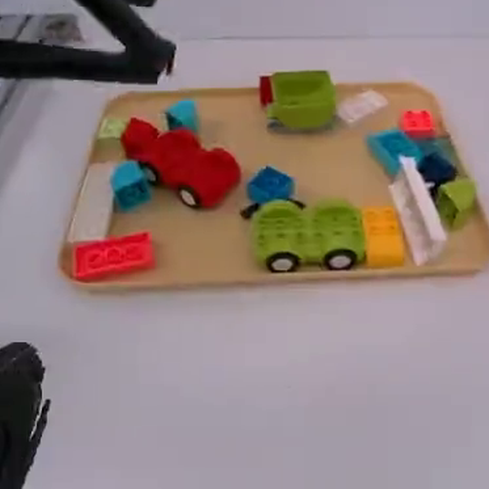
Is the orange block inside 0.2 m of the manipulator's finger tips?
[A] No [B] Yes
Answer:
A
